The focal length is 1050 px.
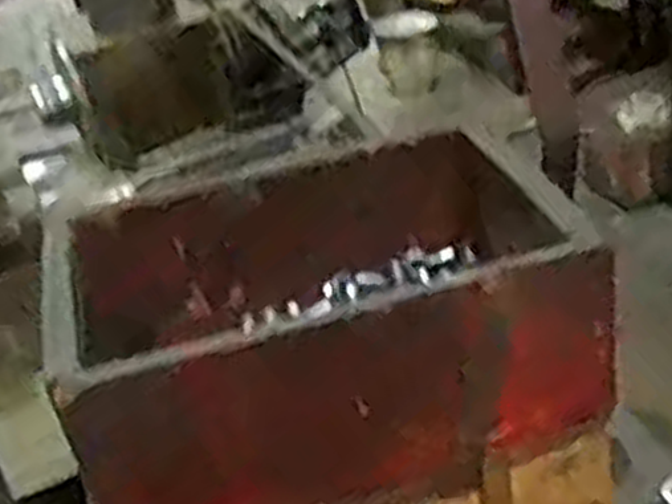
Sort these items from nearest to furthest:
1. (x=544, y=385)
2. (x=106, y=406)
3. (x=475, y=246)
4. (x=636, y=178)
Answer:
(x=106, y=406)
(x=544, y=385)
(x=475, y=246)
(x=636, y=178)

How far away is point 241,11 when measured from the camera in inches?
55.96

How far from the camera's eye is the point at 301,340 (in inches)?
25.10

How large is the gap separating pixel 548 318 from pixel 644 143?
2.225 metres

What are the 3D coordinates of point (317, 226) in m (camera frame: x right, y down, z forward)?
(-0.015, -0.021, 0.879)

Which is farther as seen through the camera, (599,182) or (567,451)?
(599,182)

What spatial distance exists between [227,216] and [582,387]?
320 millimetres

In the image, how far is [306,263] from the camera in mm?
885

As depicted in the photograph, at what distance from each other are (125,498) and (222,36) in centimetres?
87.0

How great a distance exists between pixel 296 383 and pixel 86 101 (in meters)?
0.833

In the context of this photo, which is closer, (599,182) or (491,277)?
(491,277)

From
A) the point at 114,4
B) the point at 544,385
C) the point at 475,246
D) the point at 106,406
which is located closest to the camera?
the point at 106,406

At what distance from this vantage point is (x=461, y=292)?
648 mm

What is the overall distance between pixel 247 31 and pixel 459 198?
62.1cm

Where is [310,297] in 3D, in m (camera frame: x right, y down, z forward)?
(-0.021, 0.039, 0.894)

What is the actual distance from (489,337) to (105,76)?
2.971 feet

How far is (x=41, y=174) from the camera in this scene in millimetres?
1479

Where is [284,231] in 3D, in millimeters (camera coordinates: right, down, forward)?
(-42, -17, 871)

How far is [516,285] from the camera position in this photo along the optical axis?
64.9 centimetres

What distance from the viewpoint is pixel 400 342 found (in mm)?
656

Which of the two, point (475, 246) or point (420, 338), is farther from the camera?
point (475, 246)

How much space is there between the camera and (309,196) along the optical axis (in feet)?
2.845

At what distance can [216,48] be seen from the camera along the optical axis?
139.8cm
